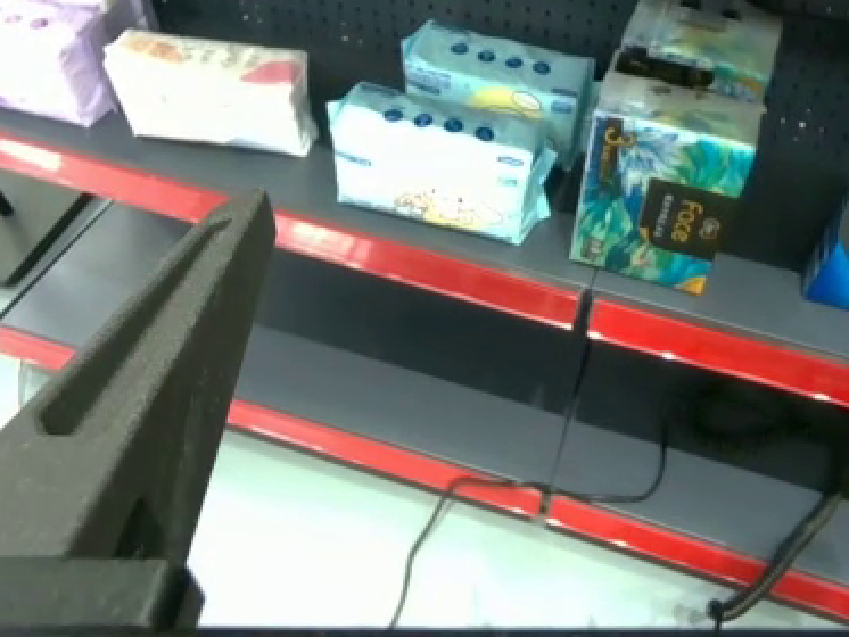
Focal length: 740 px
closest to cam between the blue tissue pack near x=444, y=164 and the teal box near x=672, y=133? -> the teal box
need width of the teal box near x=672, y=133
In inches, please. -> roughly 5 inches
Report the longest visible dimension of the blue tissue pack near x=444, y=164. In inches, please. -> roughly 8 inches
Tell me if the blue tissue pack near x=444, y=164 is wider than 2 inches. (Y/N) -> Y
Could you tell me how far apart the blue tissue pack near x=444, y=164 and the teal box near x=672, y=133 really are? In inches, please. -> roughly 9 inches
